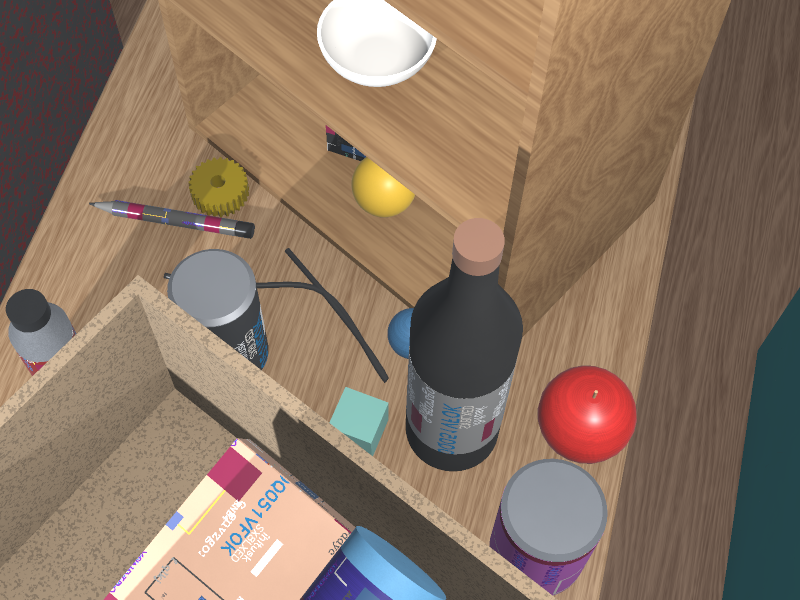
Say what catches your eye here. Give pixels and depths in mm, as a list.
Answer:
- bottle (462,354): 772 mm
- block (361,418): 930 mm

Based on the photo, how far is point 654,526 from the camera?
1818mm

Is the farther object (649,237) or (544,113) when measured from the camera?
(649,237)

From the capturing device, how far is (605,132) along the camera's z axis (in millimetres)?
802

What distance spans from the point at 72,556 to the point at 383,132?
40.0 cm

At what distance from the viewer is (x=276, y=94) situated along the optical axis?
3.632 ft

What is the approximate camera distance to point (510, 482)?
83.3 centimetres

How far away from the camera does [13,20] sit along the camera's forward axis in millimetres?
1349

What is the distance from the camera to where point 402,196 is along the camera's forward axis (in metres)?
1.009

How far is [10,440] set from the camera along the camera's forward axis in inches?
31.58

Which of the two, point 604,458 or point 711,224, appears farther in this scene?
point 711,224

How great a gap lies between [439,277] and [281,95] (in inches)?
9.43

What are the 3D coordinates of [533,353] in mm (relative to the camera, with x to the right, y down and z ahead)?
(112, 45, 998)

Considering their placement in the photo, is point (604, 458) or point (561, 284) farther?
point (561, 284)

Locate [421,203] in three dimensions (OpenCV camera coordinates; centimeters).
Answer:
(1.9, -8.5, 105.4)

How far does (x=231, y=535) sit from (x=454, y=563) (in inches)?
5.87

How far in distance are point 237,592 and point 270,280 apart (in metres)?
0.337

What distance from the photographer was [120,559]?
0.910 m
